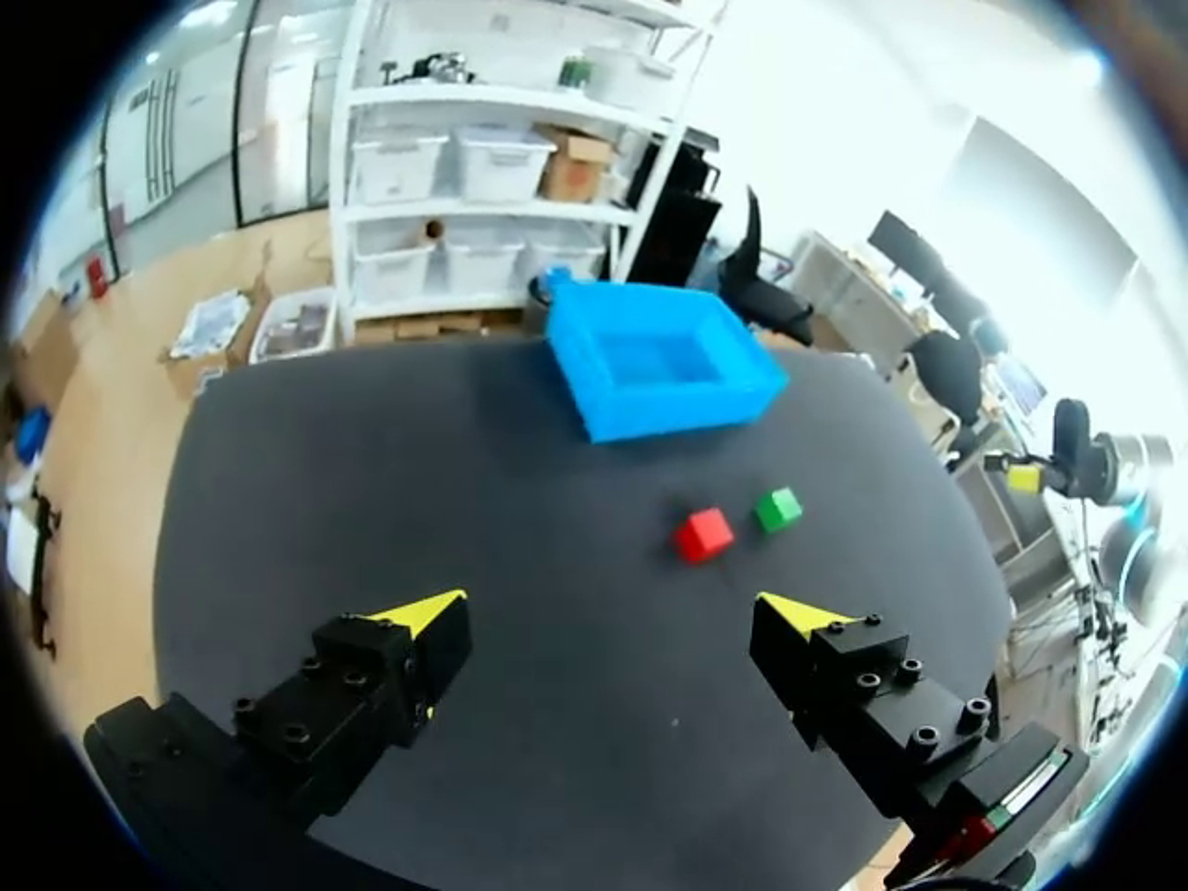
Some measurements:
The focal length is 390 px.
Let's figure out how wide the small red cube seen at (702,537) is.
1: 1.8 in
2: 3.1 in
1
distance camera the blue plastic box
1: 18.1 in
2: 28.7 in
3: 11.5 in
1
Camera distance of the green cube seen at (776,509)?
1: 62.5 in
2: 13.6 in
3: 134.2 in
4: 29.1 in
2
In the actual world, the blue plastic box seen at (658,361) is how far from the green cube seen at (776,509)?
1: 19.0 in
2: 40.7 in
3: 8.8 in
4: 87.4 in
3
